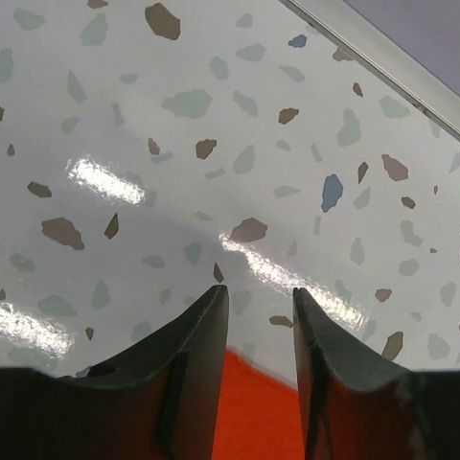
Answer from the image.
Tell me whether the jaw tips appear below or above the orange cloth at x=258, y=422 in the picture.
above
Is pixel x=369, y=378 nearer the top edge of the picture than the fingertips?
no
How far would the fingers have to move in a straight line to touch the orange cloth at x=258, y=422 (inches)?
around 4.0 inches
